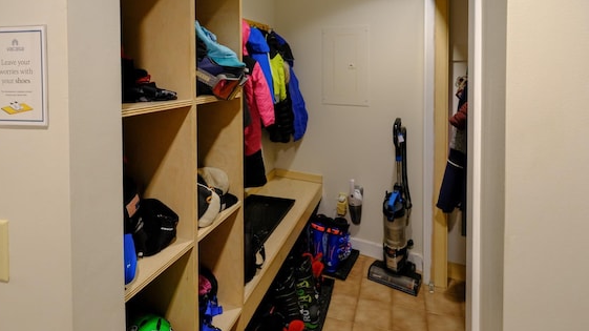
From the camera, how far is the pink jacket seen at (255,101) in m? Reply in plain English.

That's 2.528 m.

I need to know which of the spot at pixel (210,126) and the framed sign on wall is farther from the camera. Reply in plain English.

I'd go with the spot at pixel (210,126).

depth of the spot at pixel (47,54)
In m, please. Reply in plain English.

Around 1.022 m.

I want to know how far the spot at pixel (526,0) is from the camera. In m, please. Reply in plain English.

The spot at pixel (526,0) sits about 1.069 m away.

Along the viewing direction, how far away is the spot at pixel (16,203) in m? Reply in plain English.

The spot at pixel (16,203) sits about 1.071 m away.

